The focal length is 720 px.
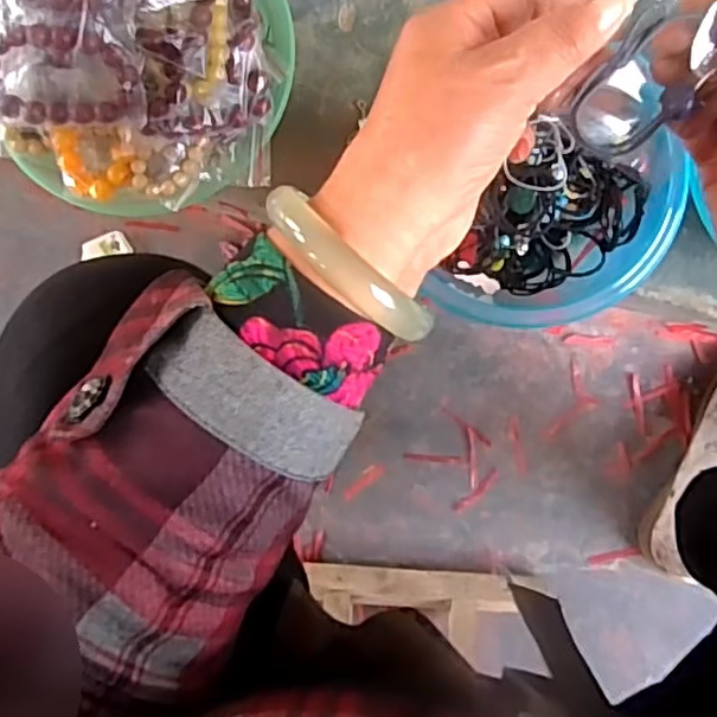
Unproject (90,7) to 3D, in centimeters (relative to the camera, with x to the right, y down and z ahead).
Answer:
(-16.0, -21.2, 40.0)

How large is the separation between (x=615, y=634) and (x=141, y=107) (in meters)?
0.672

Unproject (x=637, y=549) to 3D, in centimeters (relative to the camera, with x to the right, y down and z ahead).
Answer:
(28.1, 17.7, 76.6)

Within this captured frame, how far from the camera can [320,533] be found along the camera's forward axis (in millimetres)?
798

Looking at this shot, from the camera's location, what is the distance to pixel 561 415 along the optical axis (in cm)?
76.4

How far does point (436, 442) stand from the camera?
2.556ft

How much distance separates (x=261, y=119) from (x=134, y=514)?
0.335m

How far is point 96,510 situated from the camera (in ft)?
0.822

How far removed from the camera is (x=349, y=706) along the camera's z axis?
0.870 ft

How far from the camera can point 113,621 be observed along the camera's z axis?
259 mm

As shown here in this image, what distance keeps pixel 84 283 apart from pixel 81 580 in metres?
0.136

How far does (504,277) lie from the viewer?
1.757ft

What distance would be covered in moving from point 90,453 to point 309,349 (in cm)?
8.4

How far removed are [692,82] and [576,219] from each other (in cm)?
26.7

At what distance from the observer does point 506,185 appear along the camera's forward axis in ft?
1.676

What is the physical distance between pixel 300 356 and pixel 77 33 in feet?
0.986

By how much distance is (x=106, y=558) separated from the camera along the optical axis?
25.4 cm

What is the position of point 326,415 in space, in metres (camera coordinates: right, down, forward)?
(-0.010, 0.015, 0.255)
